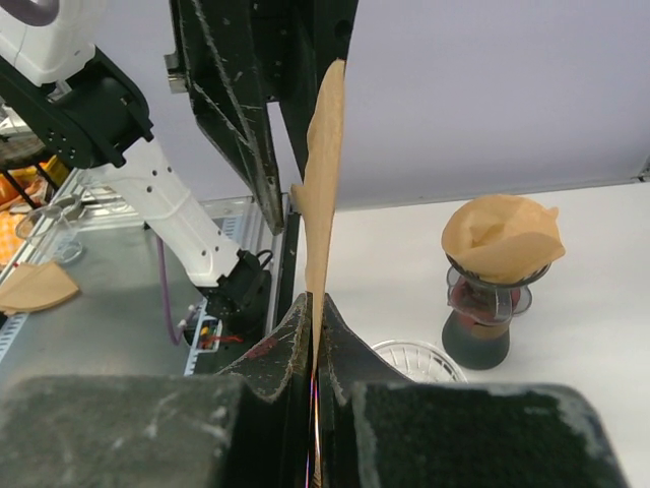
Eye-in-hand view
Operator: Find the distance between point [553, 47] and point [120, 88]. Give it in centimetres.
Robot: 62.8 cm
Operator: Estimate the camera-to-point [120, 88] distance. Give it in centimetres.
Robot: 39.2 cm
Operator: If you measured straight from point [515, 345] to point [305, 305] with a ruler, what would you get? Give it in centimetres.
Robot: 52.3 cm
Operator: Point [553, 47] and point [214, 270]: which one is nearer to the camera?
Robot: Point [214, 270]
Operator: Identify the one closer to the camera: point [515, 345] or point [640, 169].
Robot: Point [515, 345]
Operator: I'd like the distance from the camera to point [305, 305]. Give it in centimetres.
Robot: 12.6 cm
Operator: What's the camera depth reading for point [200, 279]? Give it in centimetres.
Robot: 51.4 cm
